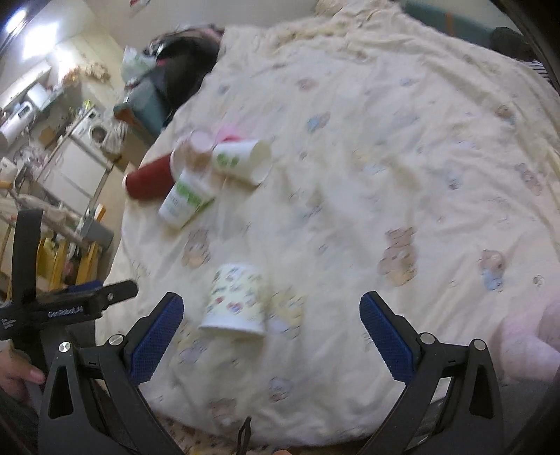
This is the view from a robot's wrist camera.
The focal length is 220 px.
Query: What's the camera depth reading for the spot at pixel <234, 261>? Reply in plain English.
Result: It's about 11.3 inches away.
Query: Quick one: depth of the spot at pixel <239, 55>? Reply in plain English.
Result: Depth: 27.1 inches.
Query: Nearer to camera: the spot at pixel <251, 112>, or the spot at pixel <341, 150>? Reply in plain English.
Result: The spot at pixel <341, 150> is the nearer one.
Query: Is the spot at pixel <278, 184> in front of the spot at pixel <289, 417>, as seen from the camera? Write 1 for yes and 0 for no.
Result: 0
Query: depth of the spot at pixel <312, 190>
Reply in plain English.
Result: Looks like 11.9 inches.
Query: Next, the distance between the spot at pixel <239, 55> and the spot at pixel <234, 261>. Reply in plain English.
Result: 35.4 inches or so.
